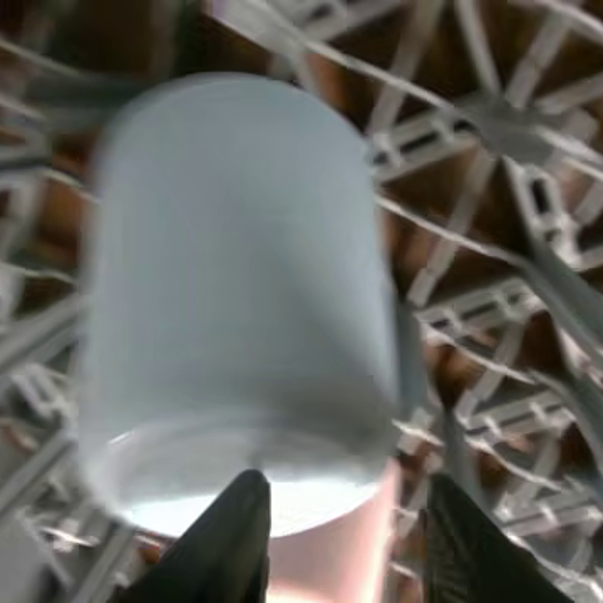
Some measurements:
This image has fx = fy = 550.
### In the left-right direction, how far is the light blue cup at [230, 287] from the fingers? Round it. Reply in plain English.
Seen from the wrist camera, the light blue cup at [230, 287] is offset from the fingertips by 0.02 m to the left.

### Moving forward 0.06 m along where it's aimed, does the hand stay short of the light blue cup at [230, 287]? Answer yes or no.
No.

